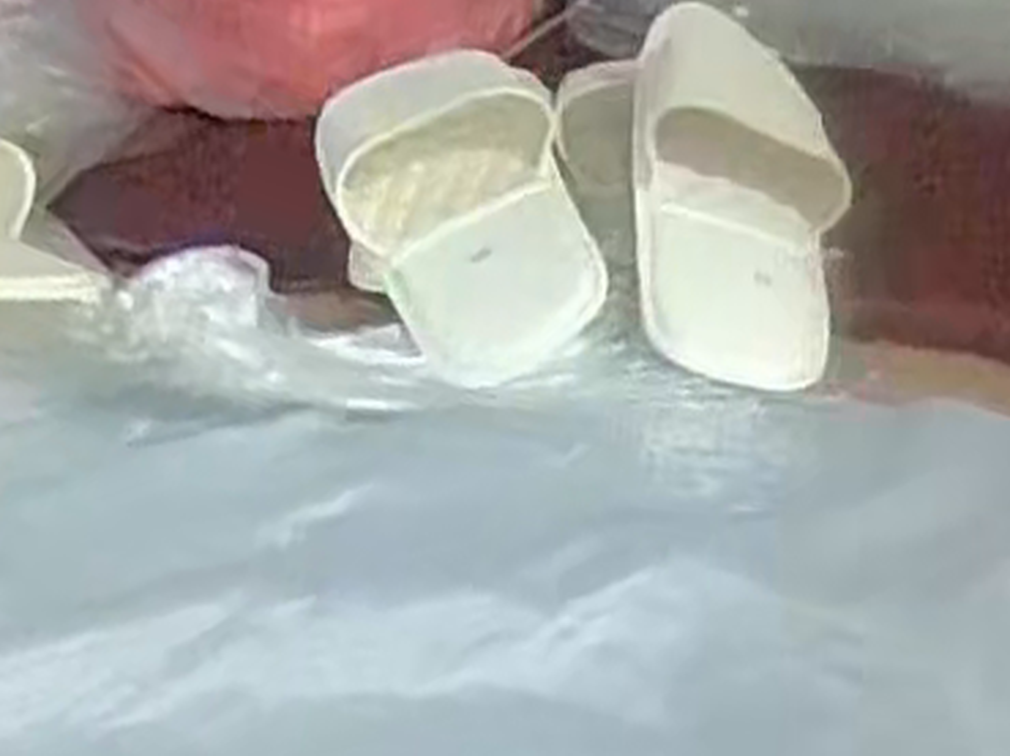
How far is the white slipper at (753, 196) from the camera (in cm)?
77.3
